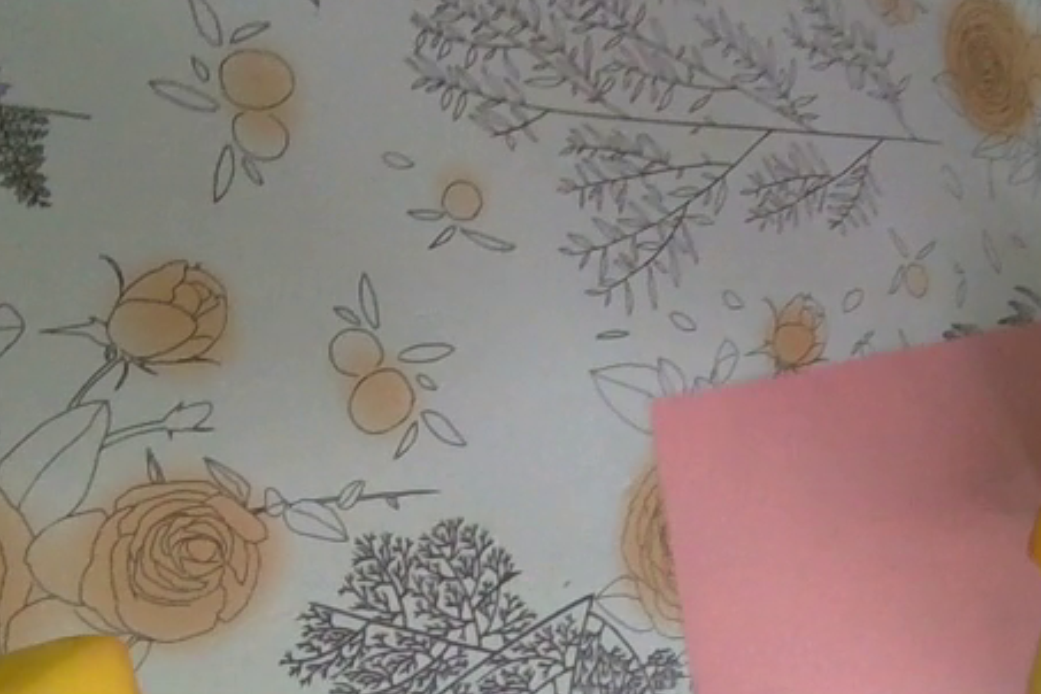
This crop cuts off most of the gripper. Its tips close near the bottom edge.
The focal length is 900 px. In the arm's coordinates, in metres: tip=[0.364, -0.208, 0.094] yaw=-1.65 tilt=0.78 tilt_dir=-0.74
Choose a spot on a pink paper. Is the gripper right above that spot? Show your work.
Pink paper: at (856, 502)
Where the gripper would land: (355, 591)
Error right in the picture: about 0.127 m
Error up in the picture: about 0.011 m
Picture right, in the arm's axes = (cos(yaw), sin(yaw)) = (cos(-1.65), sin(-1.65)) = (-0.079, -0.997)
Picture up, in the arm's axes = (-sin(yaw), cos(yaw)) = (0.997, -0.079)
Move = error right * picture right + error up * picture up = 0.127 * (-0.079, -0.997) + 0.011 * (0.997, -0.079) = (0.001, -0.127) m
New position = tip + move = (0.364, -0.208) + (0.001, -0.127) = (0.365, -0.335) m
Length of the move = sqrt(0.001^2 + (-0.127)^2) = 0.127 m
Lined up (within 0.02 m)? 0.127 >= 0.02, so no
